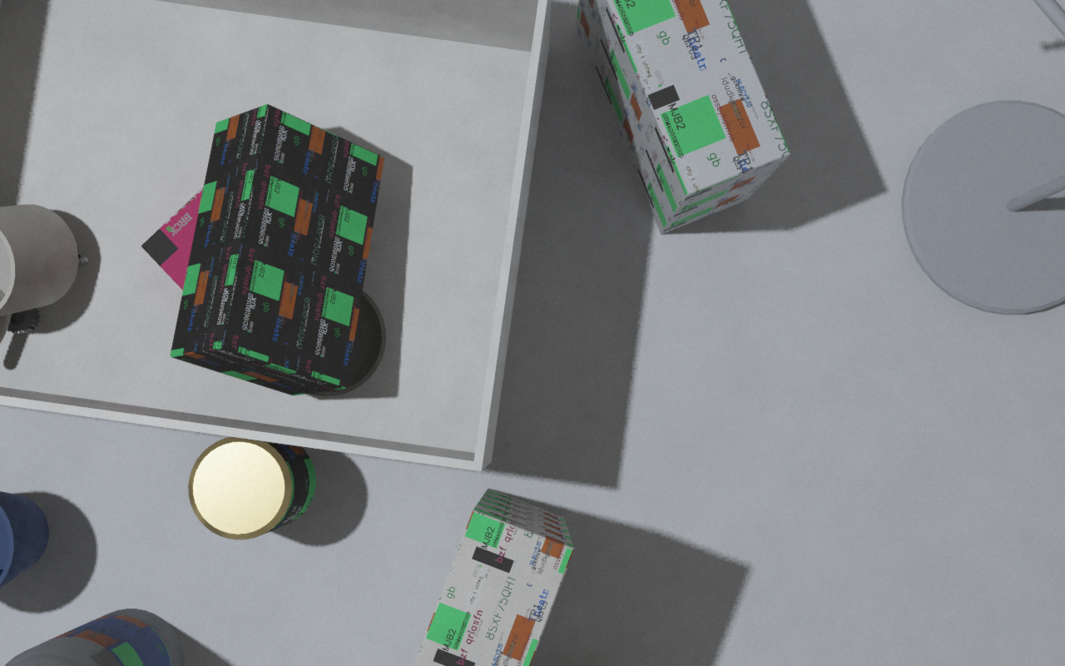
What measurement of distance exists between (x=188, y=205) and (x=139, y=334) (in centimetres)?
10.1

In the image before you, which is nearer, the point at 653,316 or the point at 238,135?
the point at 238,135

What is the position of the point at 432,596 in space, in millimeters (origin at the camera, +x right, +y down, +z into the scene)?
(-71, 186, 1126)

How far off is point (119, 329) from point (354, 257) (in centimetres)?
19.5

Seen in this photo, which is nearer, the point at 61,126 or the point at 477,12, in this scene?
the point at 477,12

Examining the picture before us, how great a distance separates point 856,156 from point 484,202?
0.883 feet

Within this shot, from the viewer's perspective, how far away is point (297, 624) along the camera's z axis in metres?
1.125

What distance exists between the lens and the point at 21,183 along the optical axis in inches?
44.86

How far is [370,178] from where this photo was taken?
1.081m

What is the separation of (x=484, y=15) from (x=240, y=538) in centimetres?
37.7

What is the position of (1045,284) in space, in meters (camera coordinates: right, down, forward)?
(0.362, -0.034, 1.124)

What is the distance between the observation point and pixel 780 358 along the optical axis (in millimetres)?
1135

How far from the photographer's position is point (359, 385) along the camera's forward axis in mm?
1111

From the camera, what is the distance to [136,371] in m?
1.132

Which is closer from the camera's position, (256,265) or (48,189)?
(256,265)

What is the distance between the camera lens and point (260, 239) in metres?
1.012

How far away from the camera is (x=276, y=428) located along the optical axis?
1042 mm
